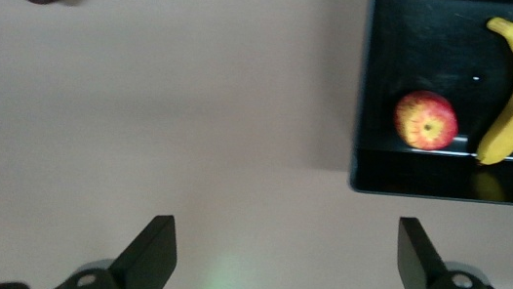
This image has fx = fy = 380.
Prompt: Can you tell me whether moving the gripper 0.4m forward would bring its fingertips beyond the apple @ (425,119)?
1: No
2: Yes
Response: 2: Yes

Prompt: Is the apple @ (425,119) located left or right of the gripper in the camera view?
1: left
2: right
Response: 2: right

